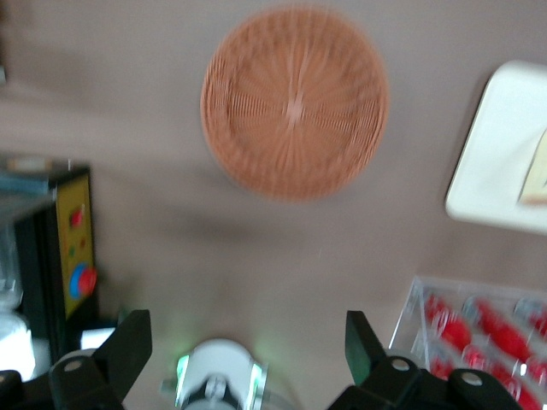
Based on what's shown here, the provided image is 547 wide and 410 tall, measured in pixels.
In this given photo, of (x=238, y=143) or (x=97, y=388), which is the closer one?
(x=97, y=388)

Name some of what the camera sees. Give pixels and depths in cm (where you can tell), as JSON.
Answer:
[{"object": "tray", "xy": [491, 146], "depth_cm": 58.7}, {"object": "sandwich", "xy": [538, 174]}, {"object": "basket", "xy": [295, 102], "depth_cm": 55.4}]

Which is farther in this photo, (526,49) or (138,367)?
(526,49)

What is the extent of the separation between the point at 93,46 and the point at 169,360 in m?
0.638

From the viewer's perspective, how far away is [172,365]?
74.1 centimetres

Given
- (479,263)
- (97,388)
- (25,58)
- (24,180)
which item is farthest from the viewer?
(479,263)

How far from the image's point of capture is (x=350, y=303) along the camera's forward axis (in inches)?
27.33

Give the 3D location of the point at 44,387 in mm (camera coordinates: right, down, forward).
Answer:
(-71, 54, 101)

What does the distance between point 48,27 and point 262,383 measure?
794mm

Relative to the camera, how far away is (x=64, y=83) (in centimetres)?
54.8

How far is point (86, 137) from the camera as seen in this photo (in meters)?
0.577

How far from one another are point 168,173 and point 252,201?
16.0 cm

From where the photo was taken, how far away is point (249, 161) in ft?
1.896

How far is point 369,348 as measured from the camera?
11.5cm

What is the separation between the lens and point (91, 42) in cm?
52.9

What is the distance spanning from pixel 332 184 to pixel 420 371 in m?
0.473

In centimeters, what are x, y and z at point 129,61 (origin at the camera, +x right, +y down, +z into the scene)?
(-23.9, -24.3, 53.9)

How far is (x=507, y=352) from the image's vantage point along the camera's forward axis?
57.6cm
